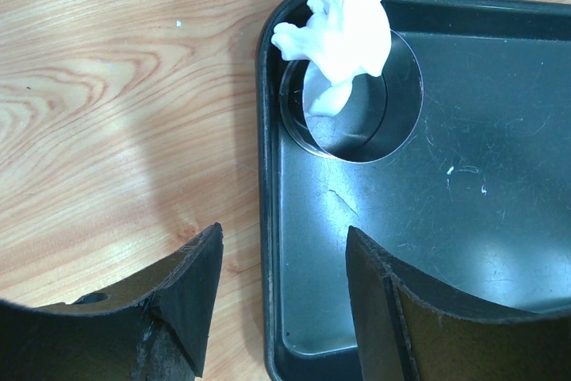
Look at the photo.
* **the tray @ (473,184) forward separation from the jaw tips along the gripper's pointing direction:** 0.077 meters
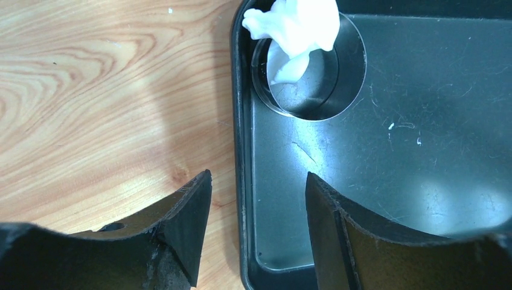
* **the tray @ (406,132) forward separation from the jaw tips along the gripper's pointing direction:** 0.072 meters
